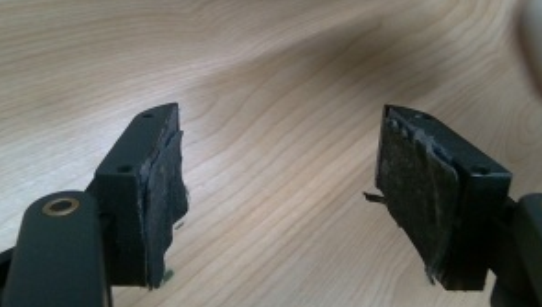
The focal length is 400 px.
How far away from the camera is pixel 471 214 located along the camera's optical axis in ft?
0.25

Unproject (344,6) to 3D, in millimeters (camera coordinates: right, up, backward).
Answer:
(49, 100, -268)

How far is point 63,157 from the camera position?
14.2cm

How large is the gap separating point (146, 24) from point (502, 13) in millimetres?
364

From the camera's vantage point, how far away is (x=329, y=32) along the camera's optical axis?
25.0 cm

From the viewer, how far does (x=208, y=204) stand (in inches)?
6.50

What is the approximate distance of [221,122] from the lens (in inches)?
7.23

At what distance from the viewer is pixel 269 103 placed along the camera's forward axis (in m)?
0.20

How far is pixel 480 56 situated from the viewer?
1.108 feet

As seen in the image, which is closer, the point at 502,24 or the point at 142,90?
the point at 142,90

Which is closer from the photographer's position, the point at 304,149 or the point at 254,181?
the point at 254,181

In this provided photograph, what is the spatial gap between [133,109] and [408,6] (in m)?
0.24

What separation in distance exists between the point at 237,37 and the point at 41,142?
112 millimetres

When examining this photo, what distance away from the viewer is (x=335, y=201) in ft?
0.66

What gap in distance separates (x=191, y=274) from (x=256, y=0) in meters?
0.15

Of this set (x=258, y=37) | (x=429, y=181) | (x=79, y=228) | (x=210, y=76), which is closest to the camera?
(x=79, y=228)

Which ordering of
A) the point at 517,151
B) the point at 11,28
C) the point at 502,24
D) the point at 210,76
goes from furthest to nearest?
the point at 502,24 > the point at 517,151 > the point at 210,76 > the point at 11,28

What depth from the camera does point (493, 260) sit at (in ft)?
0.26

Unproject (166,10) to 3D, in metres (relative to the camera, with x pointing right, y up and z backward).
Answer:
(-0.052, 0.071, -0.191)

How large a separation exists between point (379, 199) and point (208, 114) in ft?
0.33

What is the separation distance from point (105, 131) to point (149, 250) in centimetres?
9.2

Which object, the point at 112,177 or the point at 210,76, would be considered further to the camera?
the point at 210,76

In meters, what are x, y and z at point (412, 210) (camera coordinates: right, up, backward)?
(0.032, -0.013, -0.094)
